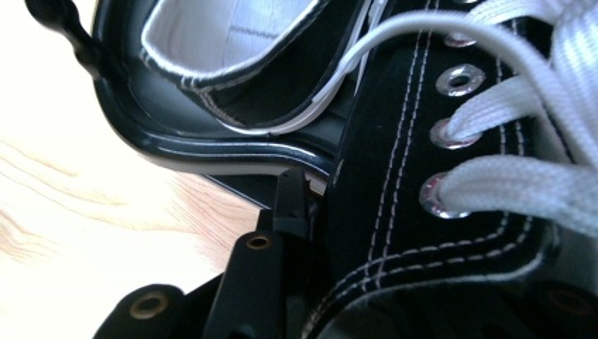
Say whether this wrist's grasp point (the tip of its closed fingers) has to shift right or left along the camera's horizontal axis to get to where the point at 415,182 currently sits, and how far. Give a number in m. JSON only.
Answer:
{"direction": "right", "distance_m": 0.019}

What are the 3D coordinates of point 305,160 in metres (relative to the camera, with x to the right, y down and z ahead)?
(0.003, -0.005, 0.140)

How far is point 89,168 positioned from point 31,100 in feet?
0.299

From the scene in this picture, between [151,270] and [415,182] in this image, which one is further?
[151,270]

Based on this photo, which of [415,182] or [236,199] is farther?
[236,199]

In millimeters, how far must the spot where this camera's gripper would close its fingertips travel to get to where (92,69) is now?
133

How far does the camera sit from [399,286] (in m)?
0.062

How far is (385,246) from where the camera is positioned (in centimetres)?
6.8

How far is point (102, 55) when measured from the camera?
0.499 feet

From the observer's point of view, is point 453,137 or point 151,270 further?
point 151,270

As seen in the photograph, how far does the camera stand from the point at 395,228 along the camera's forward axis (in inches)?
2.71

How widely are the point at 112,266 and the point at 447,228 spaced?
25.0 cm

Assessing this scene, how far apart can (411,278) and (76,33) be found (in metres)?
0.163

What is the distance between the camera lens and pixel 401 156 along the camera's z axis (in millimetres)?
78

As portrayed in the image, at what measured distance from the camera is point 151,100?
166mm

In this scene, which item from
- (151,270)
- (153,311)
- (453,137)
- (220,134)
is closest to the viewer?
(153,311)

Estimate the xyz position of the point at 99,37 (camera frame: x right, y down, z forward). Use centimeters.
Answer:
(-10.0, -6.7, 15.3)

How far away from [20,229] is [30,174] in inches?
1.80

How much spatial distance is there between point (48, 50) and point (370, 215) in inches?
14.18

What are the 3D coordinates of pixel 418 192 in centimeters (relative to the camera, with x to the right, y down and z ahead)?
(2.8, 0.5, 7.2)

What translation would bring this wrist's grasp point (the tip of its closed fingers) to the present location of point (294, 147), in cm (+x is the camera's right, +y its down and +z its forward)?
(-1.1, -1.9, 3.1)

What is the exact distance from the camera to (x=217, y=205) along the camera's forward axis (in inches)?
9.84

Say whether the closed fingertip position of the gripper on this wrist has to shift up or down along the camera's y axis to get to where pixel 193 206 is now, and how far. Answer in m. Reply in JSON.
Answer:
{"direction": "down", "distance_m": 0.022}

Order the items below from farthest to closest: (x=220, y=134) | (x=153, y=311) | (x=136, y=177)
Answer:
(x=136, y=177), (x=220, y=134), (x=153, y=311)

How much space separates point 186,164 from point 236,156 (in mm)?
26

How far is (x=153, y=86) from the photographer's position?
17.0 cm

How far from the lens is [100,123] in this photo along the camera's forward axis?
270 millimetres
